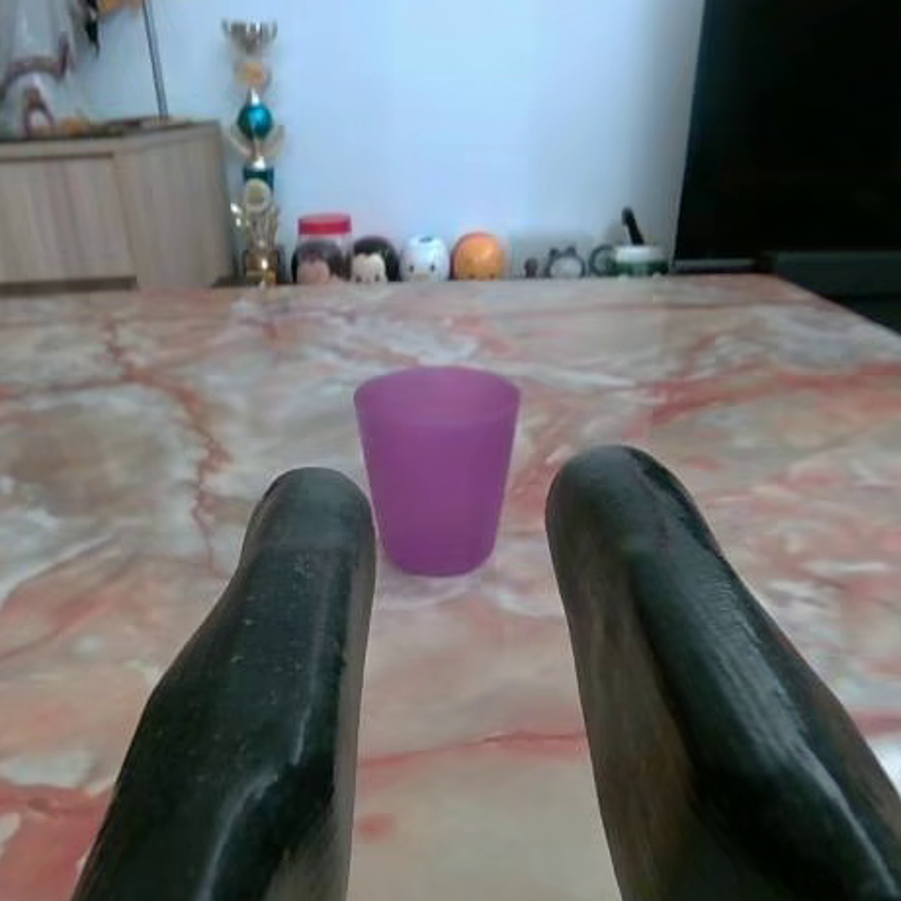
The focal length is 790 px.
Could you tell me the width of the cup at (438, 470)? Give it in centimeters.
6.3 cm
The cup at (438, 470) — how long is it? Give it in centimeters.
9.7 cm
What's the depth to the cup at (438, 470)? Give it in centimeters.
33.4 cm
